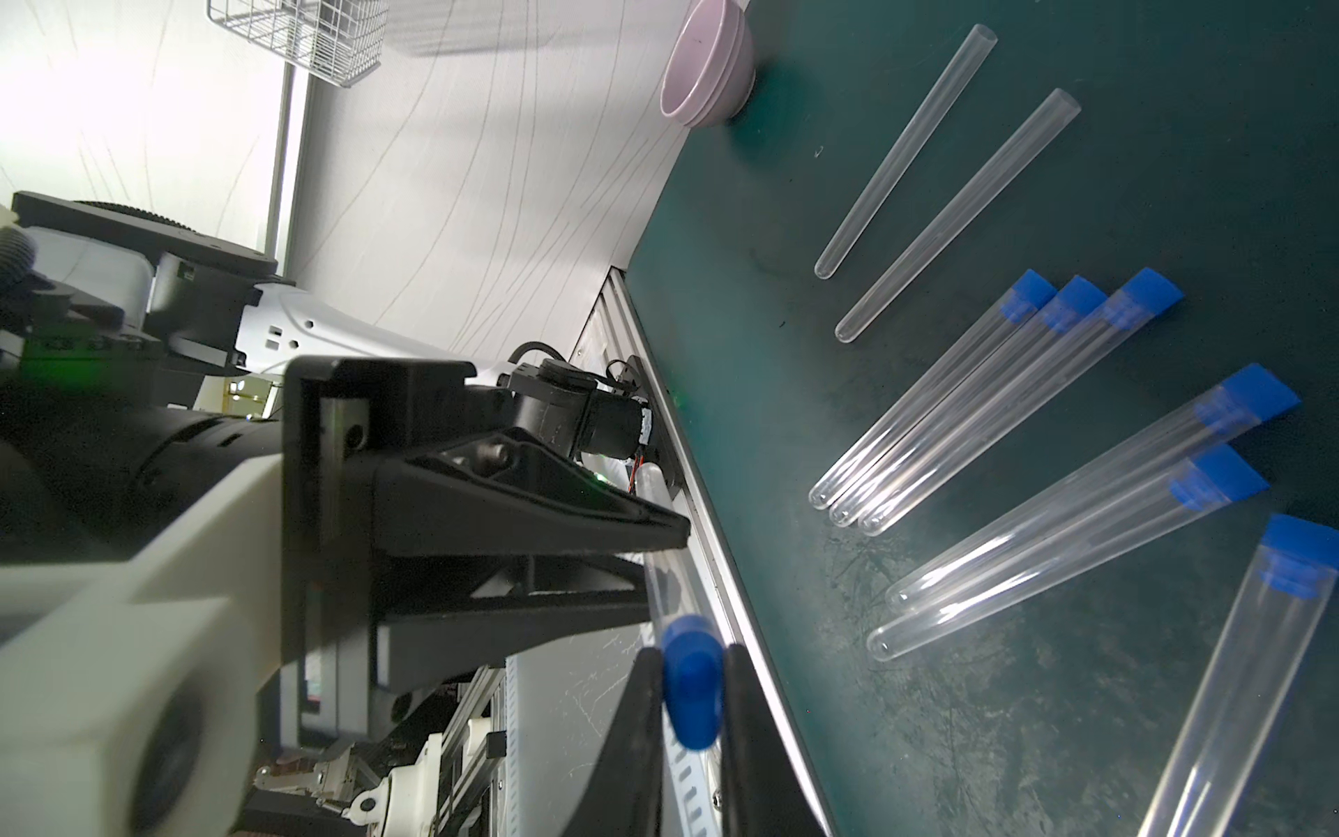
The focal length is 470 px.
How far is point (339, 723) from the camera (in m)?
0.12
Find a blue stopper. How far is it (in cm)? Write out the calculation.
Pixel: (690, 646)
Opposite edges: (664, 684), (722, 681)
Size in pixels = √((722 - 664)² + (684 - 681)²) = 58 px
Real size ≈ 1.0 cm
Depth = focal length · real size / size in pixels = 470 · 1.0 / 58 = 8.1 cm
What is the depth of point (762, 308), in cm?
38.4
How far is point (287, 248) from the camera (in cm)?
55.4
